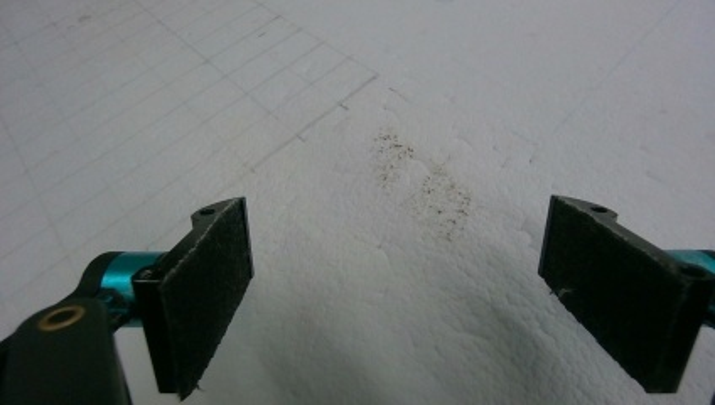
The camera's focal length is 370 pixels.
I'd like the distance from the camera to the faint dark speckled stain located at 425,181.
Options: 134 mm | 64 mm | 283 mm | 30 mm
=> 134 mm
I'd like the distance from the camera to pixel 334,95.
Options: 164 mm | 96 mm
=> 164 mm
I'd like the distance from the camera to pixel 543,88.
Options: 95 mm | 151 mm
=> 151 mm
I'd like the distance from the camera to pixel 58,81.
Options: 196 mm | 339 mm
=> 196 mm
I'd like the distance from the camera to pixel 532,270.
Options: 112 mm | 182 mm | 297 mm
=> 112 mm
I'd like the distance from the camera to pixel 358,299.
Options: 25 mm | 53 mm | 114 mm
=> 114 mm
